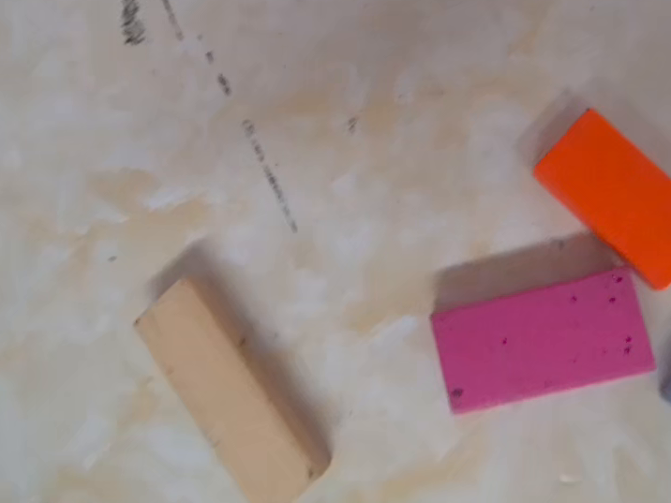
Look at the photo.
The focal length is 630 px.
Seen from the camera, which is farther off, the spot at pixel (424, 458) or the spot at pixel (11, 18)?
Answer: spot at pixel (11, 18)
What is the true 3D distance from the spot at pixel (11, 18) to the tan stray block seen at (232, 400) in metres? Round it. Digits only.
Answer: 0.17
Which one is less deep in the scene, the tan stray block seen at (232, 400) or the spot at pixel (115, 8)?
Answer: tan stray block seen at (232, 400)
Order the spot at pixel (246, 36) and the spot at pixel (484, 401) by distance to the camera: which is closest?
Answer: spot at pixel (484, 401)
Is it more than 0.4m from the camera to the spot at pixel (458, 103)?
Answer: no
Could you estimate how far the spot at pixel (309, 143) is from the camera in metres? Round it. Digits only.
Answer: 0.22
